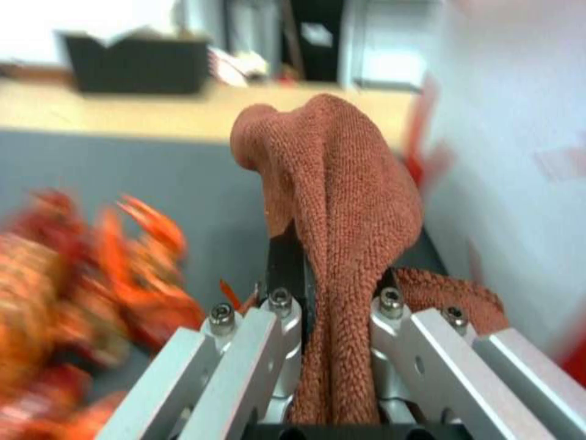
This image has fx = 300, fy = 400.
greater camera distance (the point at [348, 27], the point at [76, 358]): the point at [348, 27]
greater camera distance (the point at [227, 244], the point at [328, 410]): the point at [227, 244]
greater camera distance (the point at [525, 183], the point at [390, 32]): the point at [390, 32]
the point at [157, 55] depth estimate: 506 mm
